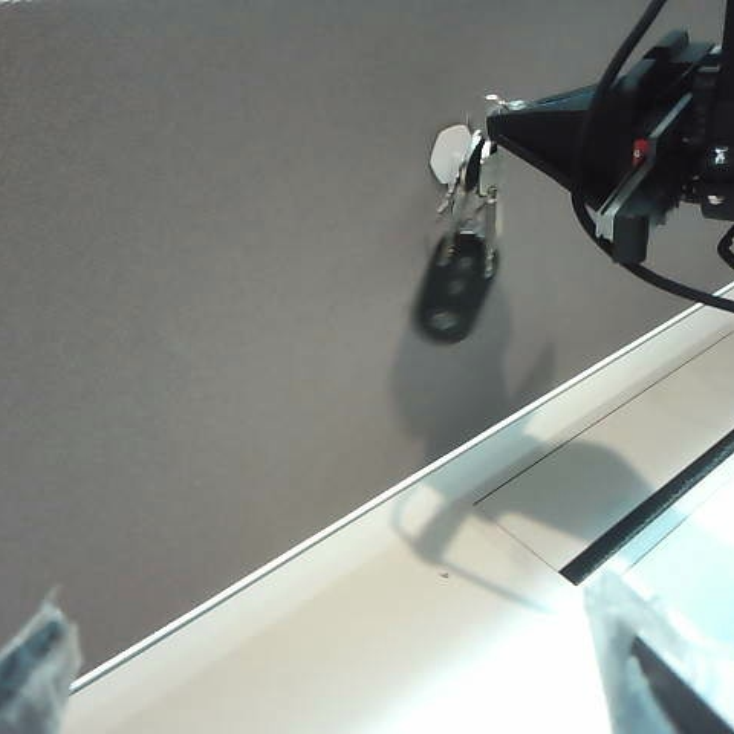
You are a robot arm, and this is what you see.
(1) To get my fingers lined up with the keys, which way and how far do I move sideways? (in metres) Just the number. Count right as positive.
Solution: 0.043
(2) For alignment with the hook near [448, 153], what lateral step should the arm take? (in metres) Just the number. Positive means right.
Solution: 0.033
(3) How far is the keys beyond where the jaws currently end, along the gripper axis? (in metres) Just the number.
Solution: 0.340
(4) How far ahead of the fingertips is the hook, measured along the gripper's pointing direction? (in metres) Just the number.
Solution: 0.321
